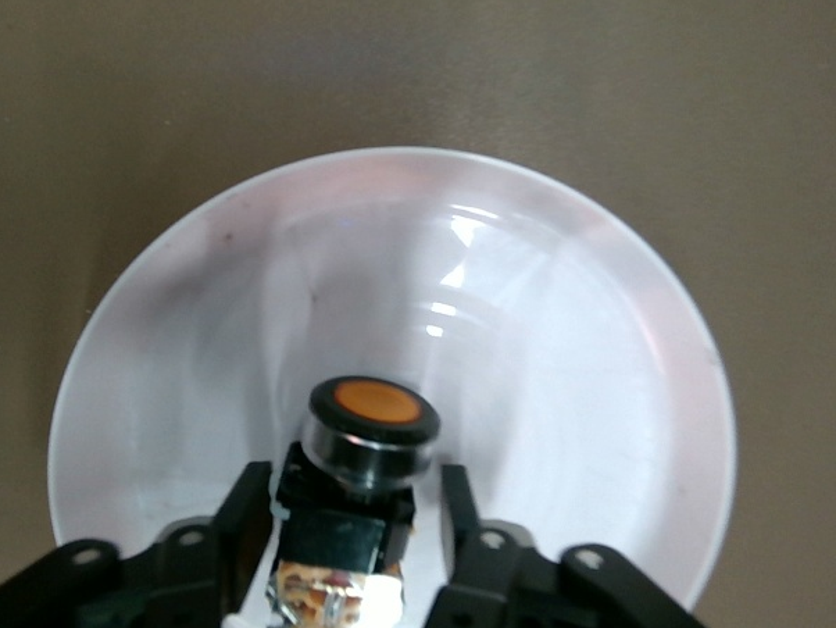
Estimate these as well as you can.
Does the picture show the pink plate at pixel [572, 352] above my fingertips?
Yes.
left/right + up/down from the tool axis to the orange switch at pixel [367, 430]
Right 0.4 cm / up 3.4 cm.
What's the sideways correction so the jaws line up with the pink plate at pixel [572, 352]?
Right 5.9 cm.
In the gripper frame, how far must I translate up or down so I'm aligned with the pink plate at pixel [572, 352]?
Up 4.7 cm.
